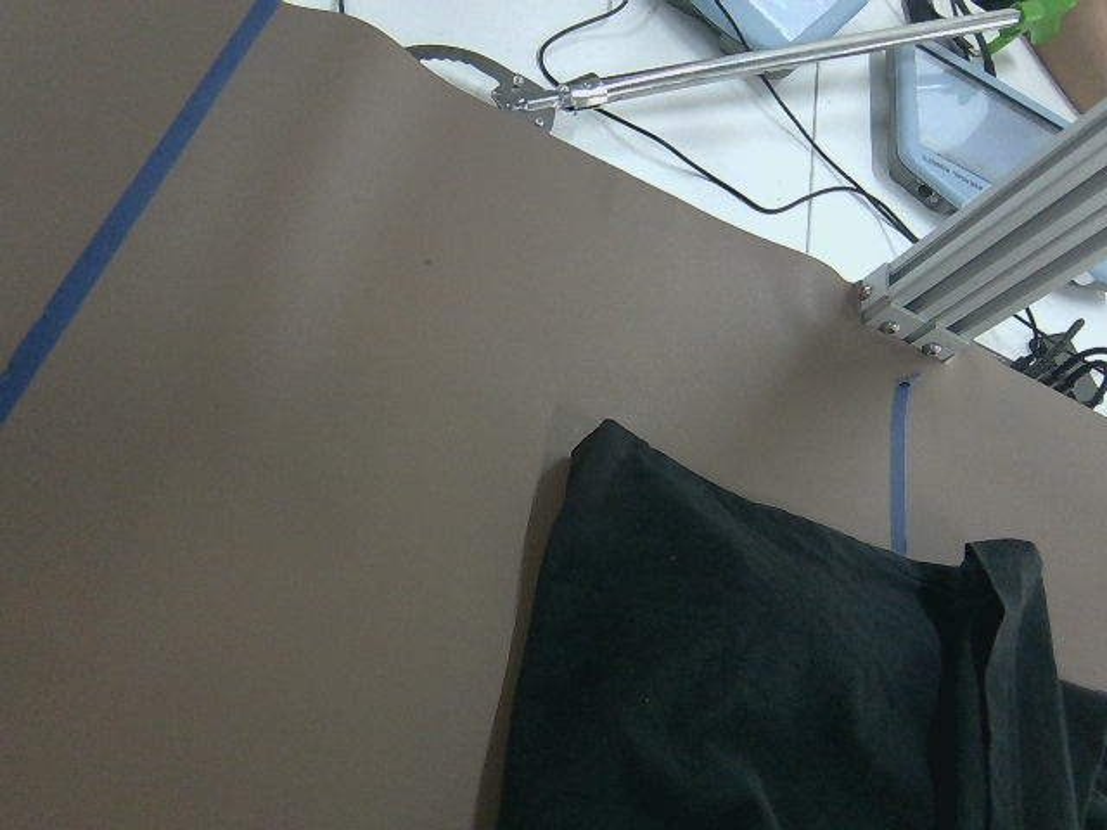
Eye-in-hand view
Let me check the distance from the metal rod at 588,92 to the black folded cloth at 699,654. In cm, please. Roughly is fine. 42 centimeters.
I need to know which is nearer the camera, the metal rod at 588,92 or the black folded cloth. The black folded cloth.
